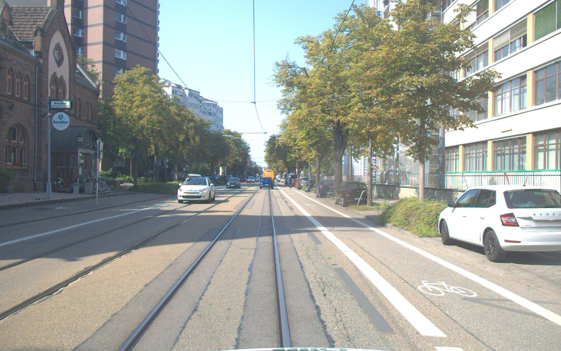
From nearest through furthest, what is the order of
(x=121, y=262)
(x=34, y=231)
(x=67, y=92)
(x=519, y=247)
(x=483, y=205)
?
(x=121, y=262) → (x=519, y=247) → (x=483, y=205) → (x=34, y=231) → (x=67, y=92)

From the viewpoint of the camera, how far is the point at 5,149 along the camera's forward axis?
87.5 feet

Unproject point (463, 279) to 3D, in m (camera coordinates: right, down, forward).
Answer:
(2.86, 1.64, 7.56)

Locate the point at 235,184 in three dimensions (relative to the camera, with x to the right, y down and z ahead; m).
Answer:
(-6.60, 1.53, 62.69)

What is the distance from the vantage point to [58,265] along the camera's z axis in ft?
26.8

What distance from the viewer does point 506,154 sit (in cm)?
3717

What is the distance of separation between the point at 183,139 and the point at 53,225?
34.7 metres

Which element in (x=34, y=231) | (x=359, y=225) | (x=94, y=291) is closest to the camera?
(x=94, y=291)

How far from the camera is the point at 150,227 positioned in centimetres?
1422

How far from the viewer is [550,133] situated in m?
31.3

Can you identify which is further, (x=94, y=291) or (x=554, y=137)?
(x=554, y=137)

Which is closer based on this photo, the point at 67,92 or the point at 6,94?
the point at 6,94

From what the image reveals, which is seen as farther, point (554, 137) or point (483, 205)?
point (554, 137)

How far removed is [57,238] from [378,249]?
25.8ft

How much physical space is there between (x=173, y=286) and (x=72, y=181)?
91.5ft

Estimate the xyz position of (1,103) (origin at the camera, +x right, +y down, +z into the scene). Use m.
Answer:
(-15.76, -3.68, 26.23)

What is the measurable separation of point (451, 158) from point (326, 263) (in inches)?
1663

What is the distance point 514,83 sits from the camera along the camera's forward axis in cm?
3601

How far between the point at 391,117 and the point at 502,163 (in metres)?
20.3

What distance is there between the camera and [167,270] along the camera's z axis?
7.73 meters

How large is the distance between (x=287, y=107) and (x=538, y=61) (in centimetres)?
2381

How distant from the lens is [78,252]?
9459 millimetres

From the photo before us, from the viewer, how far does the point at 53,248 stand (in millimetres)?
10063
